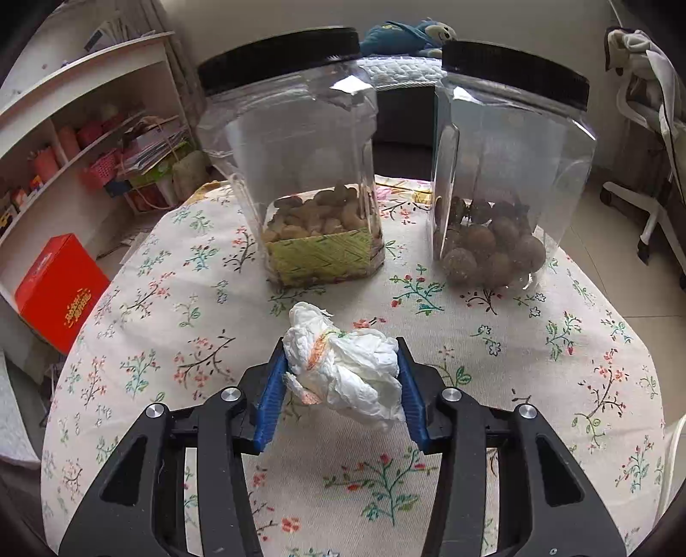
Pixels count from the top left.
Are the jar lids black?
Yes, both are black.
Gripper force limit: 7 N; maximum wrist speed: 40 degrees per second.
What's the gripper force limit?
The gripper force limit is 7 N.
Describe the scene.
A black gripper with blue pads holds a crumpled white tissue above a table with a flowery cloth. Two clear jars with black lids stand behind it, each partly filled with brown, roundish items. Shelves and a red box are on the left, and part of an office chair is on the right.
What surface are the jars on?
A table with a floral tablecloth.
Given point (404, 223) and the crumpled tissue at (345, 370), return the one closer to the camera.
crumpled tissue at (345, 370)
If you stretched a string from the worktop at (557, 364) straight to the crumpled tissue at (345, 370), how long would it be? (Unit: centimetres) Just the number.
14.9
